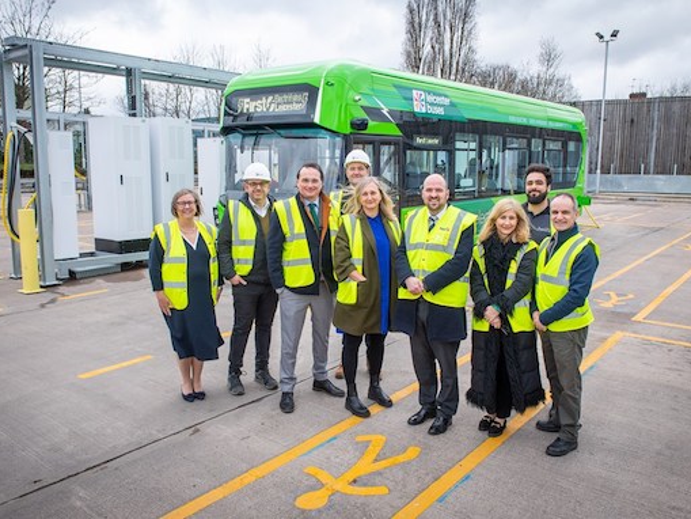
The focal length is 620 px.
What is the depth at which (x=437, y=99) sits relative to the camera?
35.9ft

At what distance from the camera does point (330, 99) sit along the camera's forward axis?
28.5 ft

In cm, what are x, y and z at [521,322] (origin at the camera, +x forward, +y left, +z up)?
(415, -118, -42)

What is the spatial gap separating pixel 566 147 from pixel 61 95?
25319 millimetres

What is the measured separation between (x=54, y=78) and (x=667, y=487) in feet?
110

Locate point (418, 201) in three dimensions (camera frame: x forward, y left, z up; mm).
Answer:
(10432, -1236, 974)

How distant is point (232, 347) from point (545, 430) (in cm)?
264

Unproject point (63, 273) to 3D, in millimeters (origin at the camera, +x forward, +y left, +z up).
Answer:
(10136, 4650, -234)

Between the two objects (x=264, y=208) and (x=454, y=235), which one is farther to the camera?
(x=264, y=208)

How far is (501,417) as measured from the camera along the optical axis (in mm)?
4493

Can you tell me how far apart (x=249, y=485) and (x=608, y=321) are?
5.63 metres

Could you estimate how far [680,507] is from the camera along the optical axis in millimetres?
3627

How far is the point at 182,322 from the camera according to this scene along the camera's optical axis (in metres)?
5.03

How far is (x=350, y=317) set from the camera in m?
4.70

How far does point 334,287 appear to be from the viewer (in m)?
5.12

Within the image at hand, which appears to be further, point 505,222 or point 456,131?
point 456,131

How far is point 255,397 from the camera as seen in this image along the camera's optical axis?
5322 millimetres

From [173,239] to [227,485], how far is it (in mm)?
2025

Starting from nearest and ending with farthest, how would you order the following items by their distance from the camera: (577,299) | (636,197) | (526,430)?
1. (577,299)
2. (526,430)
3. (636,197)

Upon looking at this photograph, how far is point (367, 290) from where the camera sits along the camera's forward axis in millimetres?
4642

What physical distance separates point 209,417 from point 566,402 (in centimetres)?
269

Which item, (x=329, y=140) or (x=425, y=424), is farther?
(x=329, y=140)

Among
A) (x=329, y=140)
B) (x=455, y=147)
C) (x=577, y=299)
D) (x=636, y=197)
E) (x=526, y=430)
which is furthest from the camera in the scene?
(x=636, y=197)
